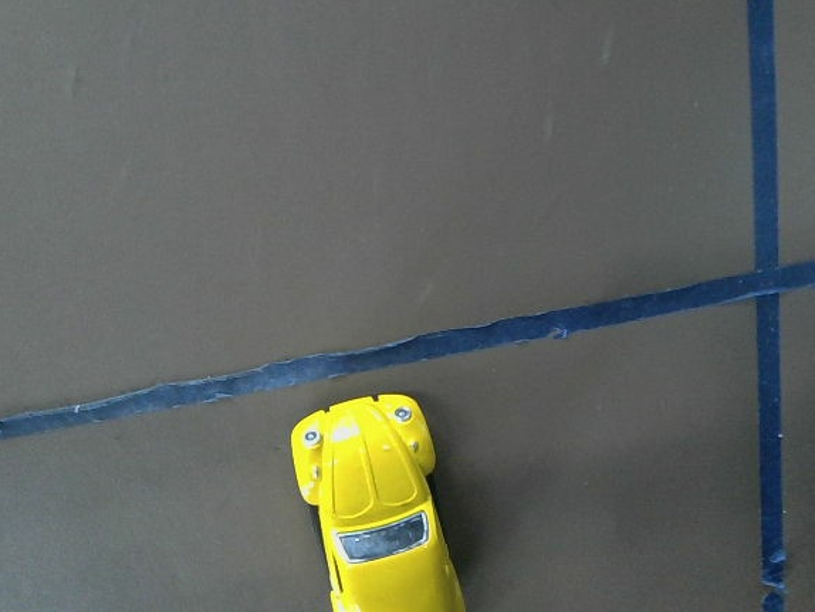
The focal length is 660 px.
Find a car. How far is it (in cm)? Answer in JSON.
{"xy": [362, 452], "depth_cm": 21.4}
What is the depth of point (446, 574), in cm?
21.5
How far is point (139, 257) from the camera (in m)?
0.217
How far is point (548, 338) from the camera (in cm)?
24.1
